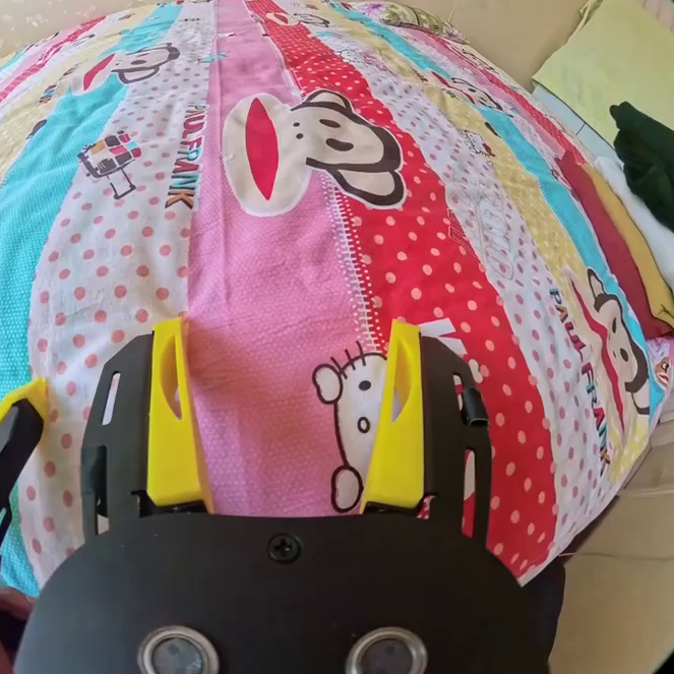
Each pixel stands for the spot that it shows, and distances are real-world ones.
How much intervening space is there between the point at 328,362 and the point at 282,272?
6.1 cm

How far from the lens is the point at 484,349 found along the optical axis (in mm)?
174

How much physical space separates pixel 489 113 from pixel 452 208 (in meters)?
0.391

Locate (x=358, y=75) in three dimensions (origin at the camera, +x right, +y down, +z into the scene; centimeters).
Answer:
(4.9, -36.8, 30.6)

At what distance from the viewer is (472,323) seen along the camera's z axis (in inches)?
7.11

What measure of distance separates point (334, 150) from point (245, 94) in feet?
0.510

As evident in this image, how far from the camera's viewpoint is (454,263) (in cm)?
19.9

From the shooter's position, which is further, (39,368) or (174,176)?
(174,176)

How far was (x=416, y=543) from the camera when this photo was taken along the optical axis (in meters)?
0.047

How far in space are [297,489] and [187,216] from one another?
18.3 cm

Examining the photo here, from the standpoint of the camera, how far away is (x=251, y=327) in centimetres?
14.8

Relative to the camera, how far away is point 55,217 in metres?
0.127

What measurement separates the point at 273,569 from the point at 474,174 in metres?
0.347

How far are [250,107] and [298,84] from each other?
0.297 ft

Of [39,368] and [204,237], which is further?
[204,237]

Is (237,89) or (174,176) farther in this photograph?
(237,89)

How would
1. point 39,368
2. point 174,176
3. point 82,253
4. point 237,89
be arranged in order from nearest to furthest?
point 39,368, point 82,253, point 174,176, point 237,89

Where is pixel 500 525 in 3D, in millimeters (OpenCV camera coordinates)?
(99, 106, 132)

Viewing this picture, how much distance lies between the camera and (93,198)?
14.3 centimetres

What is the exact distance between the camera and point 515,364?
0.175m

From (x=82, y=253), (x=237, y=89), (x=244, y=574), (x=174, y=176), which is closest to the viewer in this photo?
(x=244, y=574)

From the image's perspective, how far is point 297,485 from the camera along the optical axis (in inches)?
4.85

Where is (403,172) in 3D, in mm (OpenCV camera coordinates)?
(63, -142, 226)
